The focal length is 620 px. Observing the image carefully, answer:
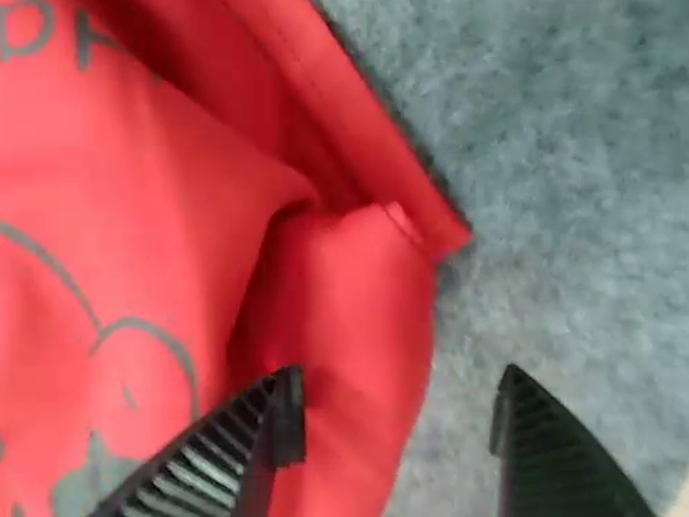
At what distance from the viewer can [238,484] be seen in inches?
3.64

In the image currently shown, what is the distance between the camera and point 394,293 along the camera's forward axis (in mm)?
119

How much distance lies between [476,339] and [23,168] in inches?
4.51

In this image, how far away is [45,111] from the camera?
0.383ft

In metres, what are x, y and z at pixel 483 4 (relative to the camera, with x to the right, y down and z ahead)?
(0.032, -0.058, 0.144)

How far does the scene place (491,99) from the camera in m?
0.149

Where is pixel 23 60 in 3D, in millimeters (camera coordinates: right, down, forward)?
(-61, -37, 119)

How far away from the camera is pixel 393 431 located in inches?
4.89

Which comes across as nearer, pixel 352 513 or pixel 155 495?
pixel 155 495

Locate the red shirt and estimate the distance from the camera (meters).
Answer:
(111, 264), 0.113 meters

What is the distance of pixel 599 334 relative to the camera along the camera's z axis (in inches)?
6.12

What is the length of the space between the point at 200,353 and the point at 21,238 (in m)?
0.041

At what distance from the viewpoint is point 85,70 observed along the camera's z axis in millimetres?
116

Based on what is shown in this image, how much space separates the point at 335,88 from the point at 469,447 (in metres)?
0.106

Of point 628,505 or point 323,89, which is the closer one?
point 628,505

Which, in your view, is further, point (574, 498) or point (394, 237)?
point (394, 237)

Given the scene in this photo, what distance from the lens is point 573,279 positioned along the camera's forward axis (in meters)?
0.154

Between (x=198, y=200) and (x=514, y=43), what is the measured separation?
8.2 centimetres
